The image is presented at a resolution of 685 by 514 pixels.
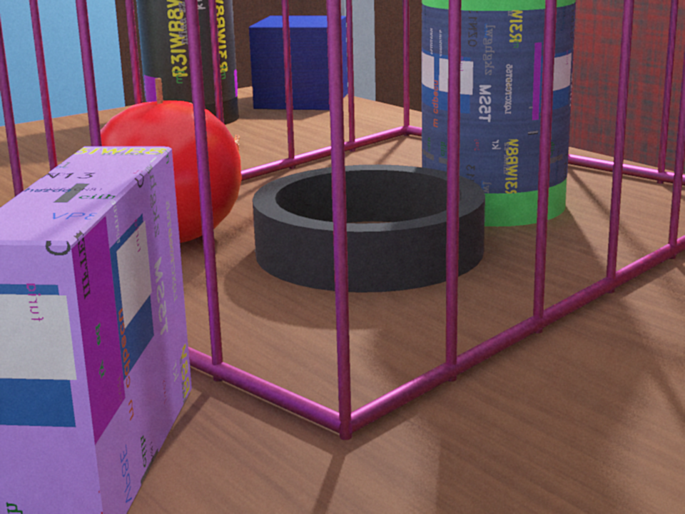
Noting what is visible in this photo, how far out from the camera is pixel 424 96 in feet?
1.540

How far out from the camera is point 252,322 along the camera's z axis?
1.211 feet

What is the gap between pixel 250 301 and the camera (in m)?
0.387

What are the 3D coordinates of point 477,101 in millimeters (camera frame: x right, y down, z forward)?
(57, -65, 444)

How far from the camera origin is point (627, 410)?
30.2 centimetres

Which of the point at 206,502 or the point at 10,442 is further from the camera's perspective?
the point at 206,502

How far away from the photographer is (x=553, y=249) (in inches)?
16.99

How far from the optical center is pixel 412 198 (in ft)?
1.517

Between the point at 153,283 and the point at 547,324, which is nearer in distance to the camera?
the point at 153,283

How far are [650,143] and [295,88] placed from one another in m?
0.276

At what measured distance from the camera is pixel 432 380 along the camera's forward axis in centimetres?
31.3

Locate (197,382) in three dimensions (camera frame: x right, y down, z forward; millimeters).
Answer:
(-45, 39, 326)

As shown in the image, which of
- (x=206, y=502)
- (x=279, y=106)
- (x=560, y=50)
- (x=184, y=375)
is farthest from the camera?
(x=279, y=106)

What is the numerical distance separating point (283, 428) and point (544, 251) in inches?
4.23

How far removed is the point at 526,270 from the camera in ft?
1.345

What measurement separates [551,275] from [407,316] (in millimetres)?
68

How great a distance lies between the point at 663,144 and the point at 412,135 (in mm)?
160
